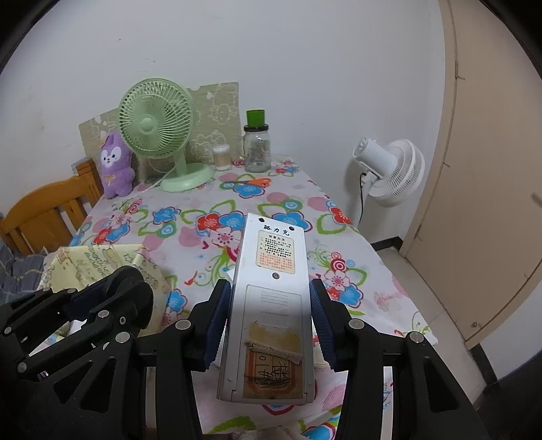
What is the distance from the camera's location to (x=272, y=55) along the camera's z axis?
493 millimetres

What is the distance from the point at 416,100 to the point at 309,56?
1.930 feet

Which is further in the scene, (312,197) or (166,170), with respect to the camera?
(166,170)

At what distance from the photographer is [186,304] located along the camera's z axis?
0.885 feet

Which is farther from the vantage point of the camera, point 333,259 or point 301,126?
point 301,126

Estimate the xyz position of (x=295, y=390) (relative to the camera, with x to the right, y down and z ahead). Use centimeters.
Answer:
(1.2, 7.1, 7.4)

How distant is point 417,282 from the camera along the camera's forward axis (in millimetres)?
1095

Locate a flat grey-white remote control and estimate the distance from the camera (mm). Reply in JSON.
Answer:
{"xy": [271, 298], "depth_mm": 105}

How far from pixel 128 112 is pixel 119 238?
11.92 inches

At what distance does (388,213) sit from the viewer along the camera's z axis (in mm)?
1072

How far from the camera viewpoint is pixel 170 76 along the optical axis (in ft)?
1.511

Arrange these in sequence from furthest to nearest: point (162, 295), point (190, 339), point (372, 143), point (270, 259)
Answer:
point (372, 143), point (162, 295), point (270, 259), point (190, 339)

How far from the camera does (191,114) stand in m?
0.398

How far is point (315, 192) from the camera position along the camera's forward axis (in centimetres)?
50.4

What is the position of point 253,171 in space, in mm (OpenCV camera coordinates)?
(-48, -182, 604)

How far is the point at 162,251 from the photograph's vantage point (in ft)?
1.157

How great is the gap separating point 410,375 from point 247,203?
449 mm

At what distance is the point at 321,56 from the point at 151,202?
28.74 inches
